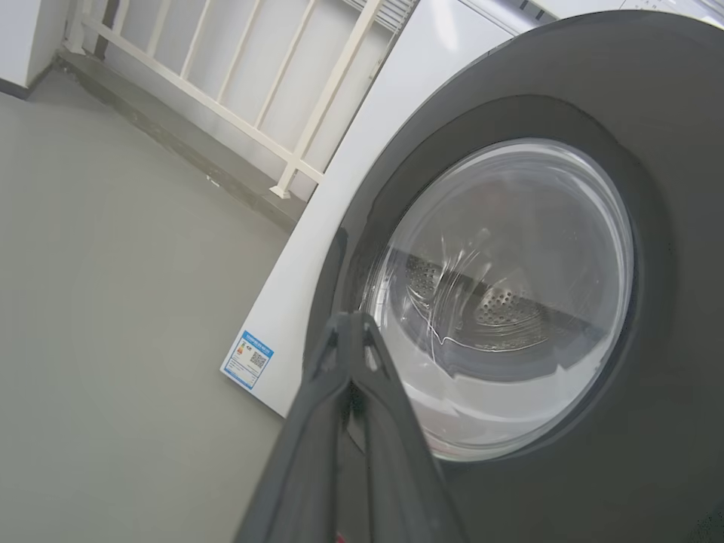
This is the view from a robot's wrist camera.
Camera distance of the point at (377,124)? 0.488 m
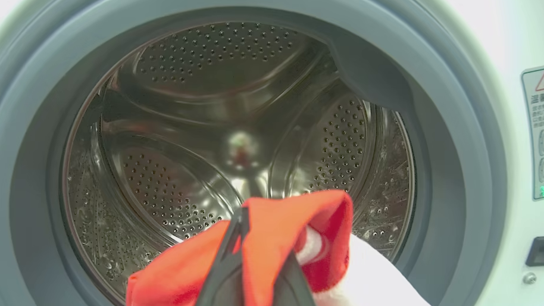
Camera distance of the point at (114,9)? 0.127 m
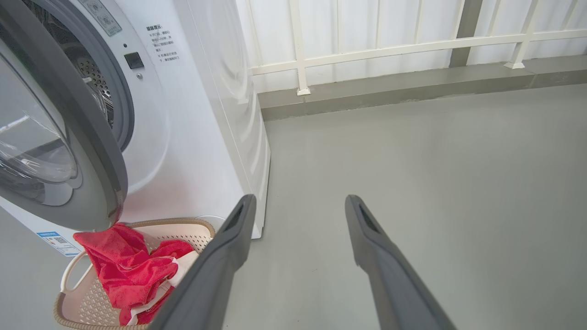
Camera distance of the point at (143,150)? 0.415 m
